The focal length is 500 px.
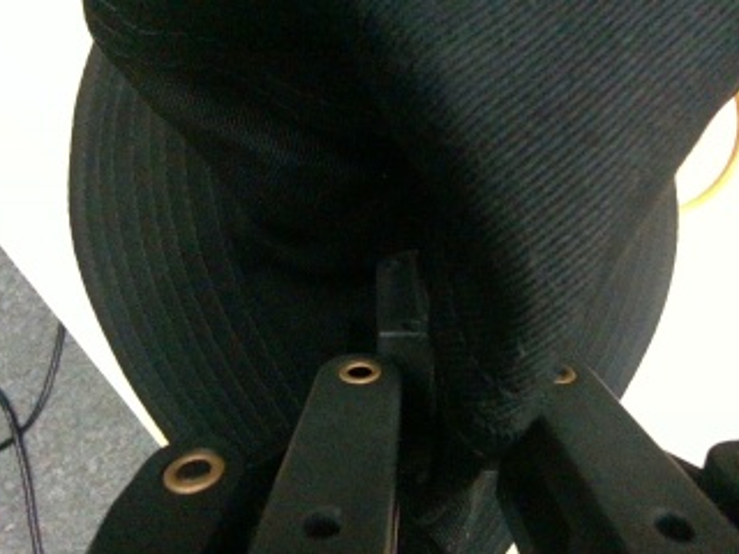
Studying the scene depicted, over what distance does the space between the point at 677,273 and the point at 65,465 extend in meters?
1.030

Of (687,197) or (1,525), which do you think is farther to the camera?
(1,525)

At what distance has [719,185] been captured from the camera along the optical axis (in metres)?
0.337

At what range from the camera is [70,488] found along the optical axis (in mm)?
921

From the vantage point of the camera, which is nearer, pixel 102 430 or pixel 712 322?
pixel 712 322

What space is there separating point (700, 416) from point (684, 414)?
1.1 centimetres

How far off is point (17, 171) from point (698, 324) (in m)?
0.467

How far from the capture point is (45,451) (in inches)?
36.55

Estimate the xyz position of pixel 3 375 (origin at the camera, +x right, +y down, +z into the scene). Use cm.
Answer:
(-68.4, 18.4, 94.6)

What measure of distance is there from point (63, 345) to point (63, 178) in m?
0.752

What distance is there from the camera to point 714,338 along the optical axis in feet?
1.066

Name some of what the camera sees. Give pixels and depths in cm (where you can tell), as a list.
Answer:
- table (45, 206): 33.6 cm
- dark fabric (446, 139)

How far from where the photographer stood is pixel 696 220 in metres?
0.334

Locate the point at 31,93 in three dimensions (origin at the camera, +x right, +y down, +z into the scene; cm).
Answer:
(-23.2, -12.6, 34.7)

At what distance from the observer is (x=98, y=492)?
0.921 meters

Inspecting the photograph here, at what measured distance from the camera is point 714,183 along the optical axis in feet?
1.108

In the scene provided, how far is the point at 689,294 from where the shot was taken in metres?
0.328
